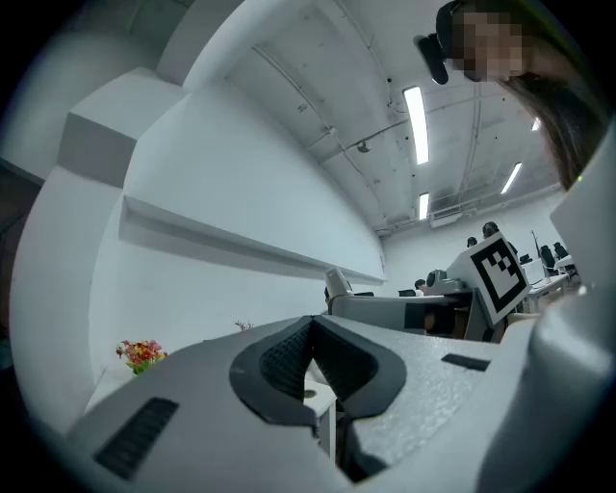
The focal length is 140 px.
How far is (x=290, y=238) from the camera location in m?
1.15

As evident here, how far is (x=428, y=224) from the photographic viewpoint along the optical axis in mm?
4321

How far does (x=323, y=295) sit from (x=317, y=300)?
149 mm

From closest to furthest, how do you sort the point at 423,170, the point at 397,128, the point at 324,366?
the point at 324,366, the point at 397,128, the point at 423,170

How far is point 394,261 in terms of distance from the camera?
4.64m

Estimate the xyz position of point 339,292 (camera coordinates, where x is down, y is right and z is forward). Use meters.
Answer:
(0.044, 0.028, 0.130)

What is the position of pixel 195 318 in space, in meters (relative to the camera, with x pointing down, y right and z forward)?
(0.381, -0.591, 0.599)

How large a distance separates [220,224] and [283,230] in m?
0.48

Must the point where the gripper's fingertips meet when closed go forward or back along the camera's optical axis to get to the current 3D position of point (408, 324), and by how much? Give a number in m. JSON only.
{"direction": "back", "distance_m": 0.025}

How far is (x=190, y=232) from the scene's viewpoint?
0.69 metres

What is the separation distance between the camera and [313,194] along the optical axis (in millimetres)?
1695

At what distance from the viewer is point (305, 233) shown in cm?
133.9

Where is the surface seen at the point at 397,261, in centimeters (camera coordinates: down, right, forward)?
(55.8, 308.5, 458.2)

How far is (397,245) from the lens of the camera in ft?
15.48

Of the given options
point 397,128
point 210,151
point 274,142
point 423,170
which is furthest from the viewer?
point 423,170

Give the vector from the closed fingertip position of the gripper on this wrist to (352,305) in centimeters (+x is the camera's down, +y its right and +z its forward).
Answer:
(-0.4, 2.8, 0.2)

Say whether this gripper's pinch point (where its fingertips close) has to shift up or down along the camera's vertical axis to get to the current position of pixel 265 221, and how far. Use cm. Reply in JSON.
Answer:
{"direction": "up", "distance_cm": 21.6}

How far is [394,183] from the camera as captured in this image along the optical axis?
9.598 feet

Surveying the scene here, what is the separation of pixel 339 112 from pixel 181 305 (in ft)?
8.25

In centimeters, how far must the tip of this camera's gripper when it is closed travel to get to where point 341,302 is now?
2.2

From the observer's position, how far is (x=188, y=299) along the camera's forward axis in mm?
598

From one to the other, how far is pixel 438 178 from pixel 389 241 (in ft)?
8.85

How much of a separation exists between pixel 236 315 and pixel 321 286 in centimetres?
100.5

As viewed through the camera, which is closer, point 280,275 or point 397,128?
point 280,275

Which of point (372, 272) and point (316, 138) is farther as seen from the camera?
point (372, 272)

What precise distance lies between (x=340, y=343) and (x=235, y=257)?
3.151ft

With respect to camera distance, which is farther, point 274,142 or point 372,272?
point 372,272
